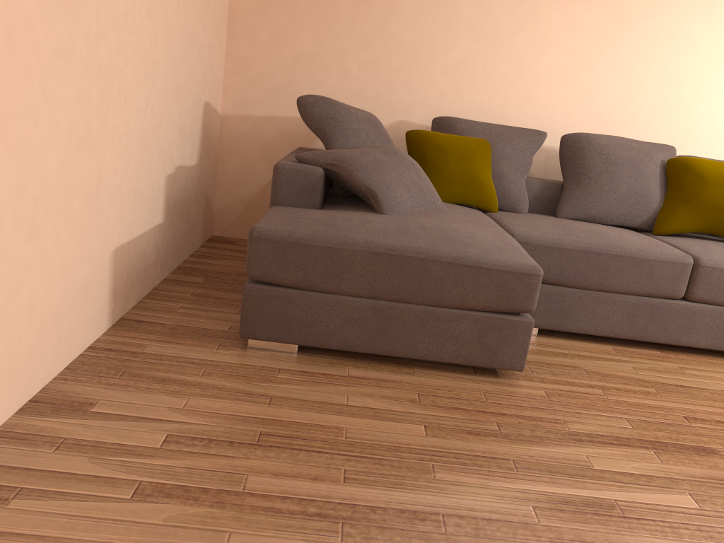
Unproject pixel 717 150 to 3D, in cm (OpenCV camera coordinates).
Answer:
(260, -89, 459)

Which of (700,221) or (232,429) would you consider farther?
(700,221)

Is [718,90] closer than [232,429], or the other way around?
[232,429]

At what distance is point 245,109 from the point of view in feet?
14.8

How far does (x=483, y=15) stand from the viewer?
434cm

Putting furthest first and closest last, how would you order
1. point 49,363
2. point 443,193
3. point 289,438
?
1. point 443,193
2. point 49,363
3. point 289,438

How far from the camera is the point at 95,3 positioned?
223 cm

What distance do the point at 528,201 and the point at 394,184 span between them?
1.26 m

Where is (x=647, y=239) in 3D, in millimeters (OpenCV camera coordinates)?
(1633, -184, 3580)

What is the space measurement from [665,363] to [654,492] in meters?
1.39

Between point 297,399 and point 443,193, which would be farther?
point 443,193

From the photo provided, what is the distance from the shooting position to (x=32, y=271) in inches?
79.3

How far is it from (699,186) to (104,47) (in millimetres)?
3356

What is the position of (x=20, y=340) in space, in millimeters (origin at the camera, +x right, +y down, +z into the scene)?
(-1086, 219, 1996)

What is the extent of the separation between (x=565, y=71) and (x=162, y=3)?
282 cm

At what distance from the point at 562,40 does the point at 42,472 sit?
4.12m

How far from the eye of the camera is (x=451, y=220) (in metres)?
3.20

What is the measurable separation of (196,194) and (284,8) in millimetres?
1448

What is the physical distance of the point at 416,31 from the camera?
4366 millimetres

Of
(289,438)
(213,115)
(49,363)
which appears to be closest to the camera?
(289,438)

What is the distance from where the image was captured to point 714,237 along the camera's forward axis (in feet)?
12.9

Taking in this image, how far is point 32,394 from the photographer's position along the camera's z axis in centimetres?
212

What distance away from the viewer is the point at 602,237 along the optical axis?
3407 mm
